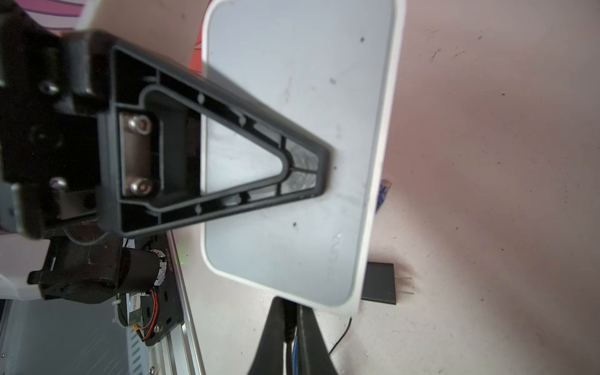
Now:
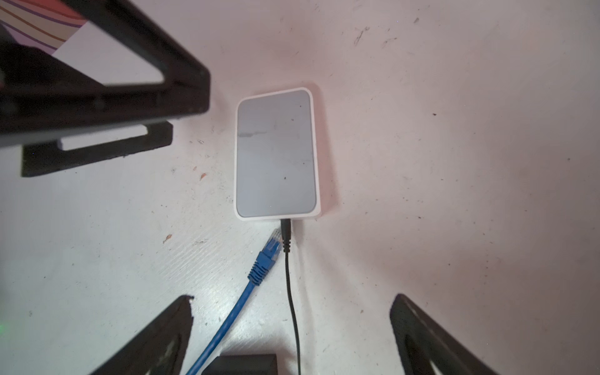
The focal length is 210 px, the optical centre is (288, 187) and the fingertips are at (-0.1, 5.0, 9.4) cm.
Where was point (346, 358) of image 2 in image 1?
[447, 260]
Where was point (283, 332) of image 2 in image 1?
[393, 245]
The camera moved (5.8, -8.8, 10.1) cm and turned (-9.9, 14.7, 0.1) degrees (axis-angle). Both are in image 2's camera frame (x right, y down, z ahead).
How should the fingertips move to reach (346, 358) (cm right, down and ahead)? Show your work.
Match in image 1: (447, 260)
Lens distortion: small
Without the rotation = (447, 260) rotated by (9.9, -14.7, -0.1) degrees = (371, 214)
Parallax in y = 214 − 358 = -144 px
Pixels from centre = 214 − 187 = 27 px
Depth = (focal length × move down − pixels from centre × move ahead) ÷ parallax = (210 × (-8.8) − 27 × 10.1) ÷ (-144) = (-1848 − 272.7) ÷ (-144) = -2120.7 ÷ (-144) = 14.7 cm
Right of the camera ≈ 4.1 cm
Down from the camera ≈ 11.2 cm
From the fingertips = (right, down, depth) − fingertips = (4.1, 11.2, 14.7) − (-0.1, 5.0, 9.4) = (4.2, 6.2, 5.3) cm
Between the fingers? no
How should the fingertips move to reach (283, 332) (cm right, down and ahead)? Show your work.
Match in image 1: (393, 245)
Lens distortion: small
Without the rotation = (393, 245) rotated by (9.9, -14.7, -0.1) degrees = (330, 204)
Parallax in y = 204 − 332 = -128 px
Pixels from centre = 204 − 187 = 17 px
Depth = (focal length × move down − pixels from centre × move ahead) ÷ parallax = (210 × (-8.8) − 17 × 10.1) ÷ (-128) = (-1848 − 171.7) ÷ (-128) = -2019.7 ÷ (-128) = 15.8 cm
Right of the camera ≈ -0.3 cm
Down from the camera ≈ 10.2 cm
From the fingertips = (right, down, depth) − fingertips = (-0.3, 10.2, 15.8) − (-0.1, 5.0, 9.4) = (-0.2, 5.2, 6.4) cm
Between the fingers? no
